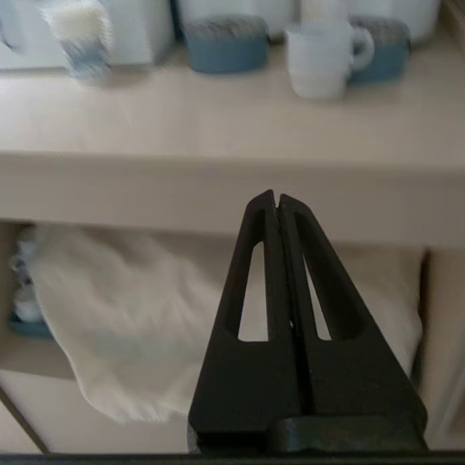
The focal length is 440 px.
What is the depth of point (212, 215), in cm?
48.5
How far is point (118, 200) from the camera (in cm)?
49.6
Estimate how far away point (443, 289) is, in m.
0.618
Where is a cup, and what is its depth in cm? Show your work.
Position in the image: (329, 46)
Edge pixels: (329, 20), (329, 99)
Apparent size = 99 − 20 = 79 px
Actual size ≈ 8.9 cm
Distance from the camera = focal length × actual size / apparent size = 440 × 8.9 / 79 = 49.6 cm
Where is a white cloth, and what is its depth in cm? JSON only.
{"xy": [128, 284], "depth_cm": 77.8}
